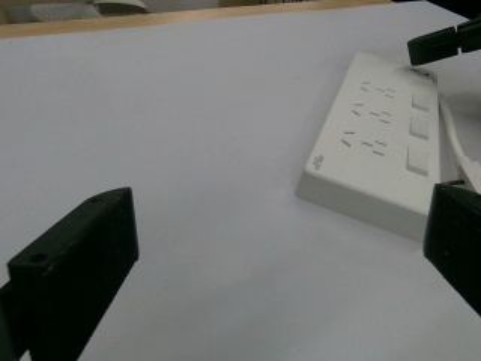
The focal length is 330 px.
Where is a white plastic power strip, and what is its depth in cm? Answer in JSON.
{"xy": [372, 175], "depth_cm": 21.0}
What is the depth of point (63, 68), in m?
0.309
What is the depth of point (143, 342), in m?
0.148
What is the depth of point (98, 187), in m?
0.210
